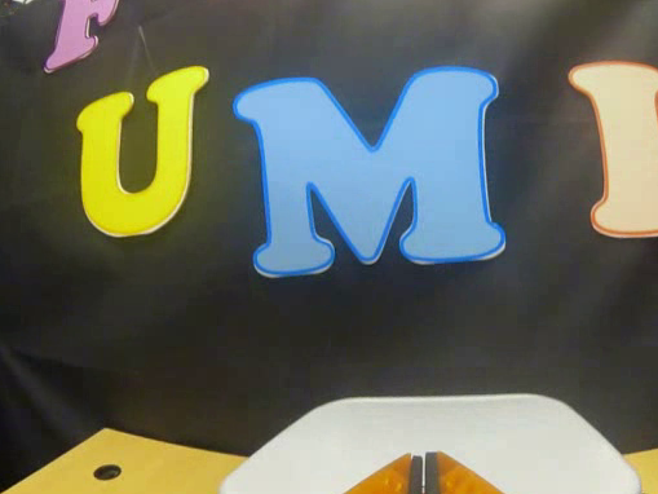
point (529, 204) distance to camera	45.3 cm.
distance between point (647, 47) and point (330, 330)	63.5 cm.
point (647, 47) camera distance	38.9 cm.
